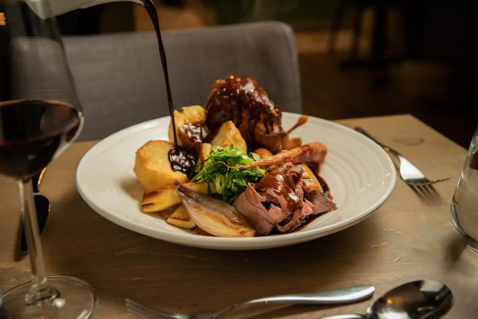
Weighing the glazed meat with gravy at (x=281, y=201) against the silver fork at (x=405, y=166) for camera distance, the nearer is the glazed meat with gravy.
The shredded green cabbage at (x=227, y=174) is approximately 6.4 cm in width.
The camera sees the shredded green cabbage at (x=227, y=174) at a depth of 54.8 cm.
